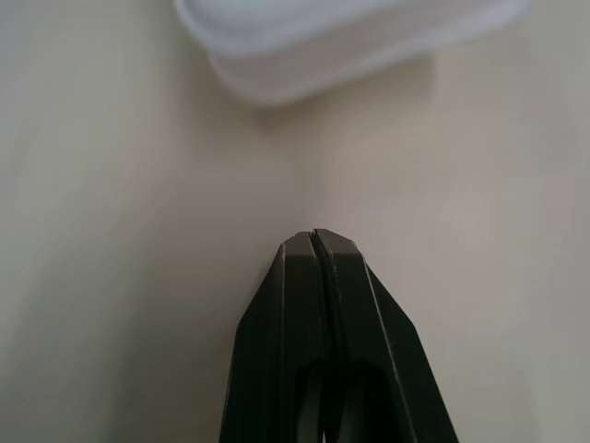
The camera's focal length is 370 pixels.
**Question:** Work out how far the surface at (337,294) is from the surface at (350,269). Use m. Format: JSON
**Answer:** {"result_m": 0.007}

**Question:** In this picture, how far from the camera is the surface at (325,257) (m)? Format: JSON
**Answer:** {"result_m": 0.073}

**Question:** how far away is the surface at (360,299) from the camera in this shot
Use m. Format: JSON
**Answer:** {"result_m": 0.064}

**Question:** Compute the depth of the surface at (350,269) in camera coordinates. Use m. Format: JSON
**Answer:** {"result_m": 0.069}

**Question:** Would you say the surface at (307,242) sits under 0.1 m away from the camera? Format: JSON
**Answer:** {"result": true}

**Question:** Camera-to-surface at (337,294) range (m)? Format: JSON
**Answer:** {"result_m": 0.064}

